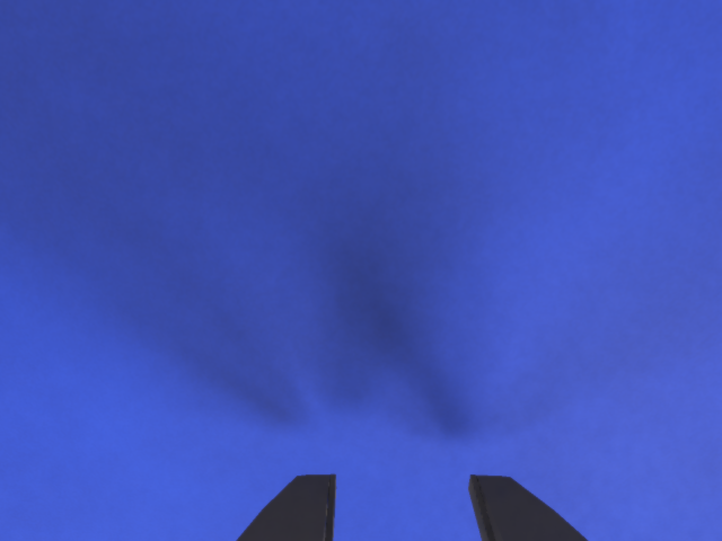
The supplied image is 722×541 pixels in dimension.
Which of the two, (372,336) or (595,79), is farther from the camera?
(372,336)

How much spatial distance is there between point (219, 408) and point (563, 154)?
0.296ft

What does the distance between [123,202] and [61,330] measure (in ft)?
0.116

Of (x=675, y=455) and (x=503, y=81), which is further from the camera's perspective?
(x=675, y=455)

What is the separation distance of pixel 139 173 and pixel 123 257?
0.060ft

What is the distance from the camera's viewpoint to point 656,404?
9.4cm

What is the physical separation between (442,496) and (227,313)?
70 mm

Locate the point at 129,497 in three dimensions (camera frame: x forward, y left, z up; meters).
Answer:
(0.113, 0.061, -0.060)

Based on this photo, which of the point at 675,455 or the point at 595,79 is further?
the point at 675,455

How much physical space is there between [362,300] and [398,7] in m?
0.053

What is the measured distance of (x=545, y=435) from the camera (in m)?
0.099

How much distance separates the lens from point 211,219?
0.277ft

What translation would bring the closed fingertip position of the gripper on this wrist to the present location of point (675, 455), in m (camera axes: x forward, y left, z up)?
(0.004, -0.063, 0.004)

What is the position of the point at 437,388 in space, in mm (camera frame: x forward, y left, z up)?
(96, -17, -26)

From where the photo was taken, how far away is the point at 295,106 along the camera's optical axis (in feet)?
0.249

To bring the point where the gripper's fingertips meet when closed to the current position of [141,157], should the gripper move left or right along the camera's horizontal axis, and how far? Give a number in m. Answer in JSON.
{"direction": "left", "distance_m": 0.050}

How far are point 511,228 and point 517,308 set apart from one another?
0.056 ft

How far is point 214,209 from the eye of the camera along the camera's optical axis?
0.274 feet

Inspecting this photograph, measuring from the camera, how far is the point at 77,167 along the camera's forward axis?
0.269 feet

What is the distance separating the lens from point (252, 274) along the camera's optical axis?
8.8cm

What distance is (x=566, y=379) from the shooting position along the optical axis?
0.093 meters

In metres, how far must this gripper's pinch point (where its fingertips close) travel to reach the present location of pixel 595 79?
0.087

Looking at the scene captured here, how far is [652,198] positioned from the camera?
0.257 ft

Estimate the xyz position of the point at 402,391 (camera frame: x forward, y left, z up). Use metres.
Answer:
(0.097, -0.009, -0.027)
